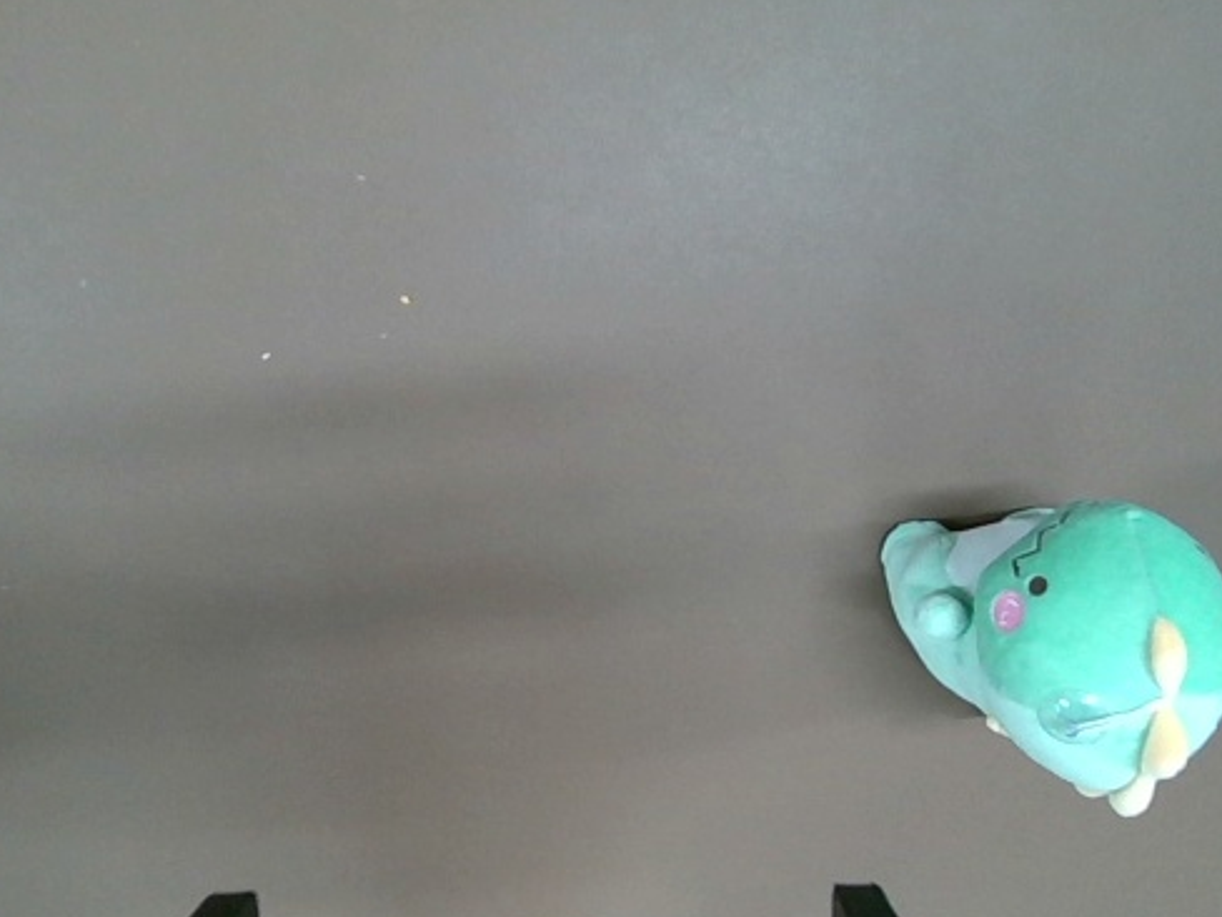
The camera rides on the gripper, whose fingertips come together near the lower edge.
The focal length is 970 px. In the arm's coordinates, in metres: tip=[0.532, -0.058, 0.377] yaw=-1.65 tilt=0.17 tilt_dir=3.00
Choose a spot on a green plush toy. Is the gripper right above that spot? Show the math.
Green plush toy: at (1083, 622)
Going straight down, the gripper lands at: (592, 467)
Gap right in the image ≈ 0.198 m
Gap up in the image ≈ -0.032 m
Image right, in the arm's axes = (cos(yaw), sin(yaw)) = (cos(-1.65), sin(-1.65)) = (-0.079, -0.997)
Image up, in the arm's axes = (-sin(yaw), cos(yaw)) = (0.997, -0.079)
Move = gap right · image right + gap up · image up = 0.198 · (-0.079, -0.997) + (-0.032) · (0.997, -0.079) = (-0.048, -0.195) m
Goal = tip + move = (0.532, -0.058) + (-0.048, -0.195) = (0.484, -0.253) m
Length of the move = √((-0.048)² + (-0.195)²) = 0.201 m
Lined up (within 0.02 m)? 0.201 ≥ 0.02, so no
